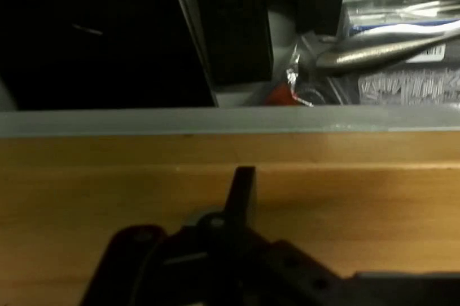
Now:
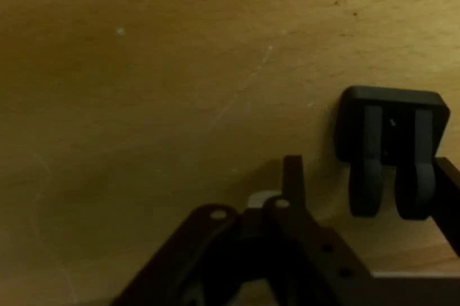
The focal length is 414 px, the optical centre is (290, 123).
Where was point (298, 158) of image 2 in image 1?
on the gripper
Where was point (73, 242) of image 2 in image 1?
out of view
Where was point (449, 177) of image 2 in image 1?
on the gripper
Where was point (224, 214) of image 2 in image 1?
on the gripper
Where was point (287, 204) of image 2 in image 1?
on the gripper
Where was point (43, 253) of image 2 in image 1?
out of view
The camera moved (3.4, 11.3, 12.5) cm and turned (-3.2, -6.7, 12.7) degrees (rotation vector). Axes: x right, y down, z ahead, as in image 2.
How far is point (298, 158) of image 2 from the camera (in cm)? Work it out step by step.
In image 1: it moves with the camera, so can't triangulate
Depth ≈ 16.0 cm
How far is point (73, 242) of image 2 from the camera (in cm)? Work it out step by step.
In image 1: out of view, so can't triangulate
Depth ≈ 20.3 cm
